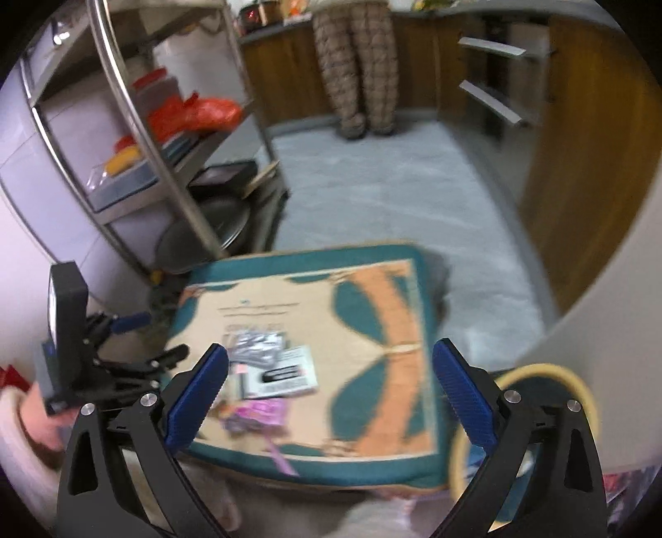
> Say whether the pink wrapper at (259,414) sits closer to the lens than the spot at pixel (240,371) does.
yes
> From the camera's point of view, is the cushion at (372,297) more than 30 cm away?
yes
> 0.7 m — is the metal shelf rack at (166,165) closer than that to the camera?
yes
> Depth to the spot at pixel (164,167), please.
36.3 cm
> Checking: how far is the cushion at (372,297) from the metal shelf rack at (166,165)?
44.5 cm
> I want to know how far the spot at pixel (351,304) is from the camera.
42.6 cm
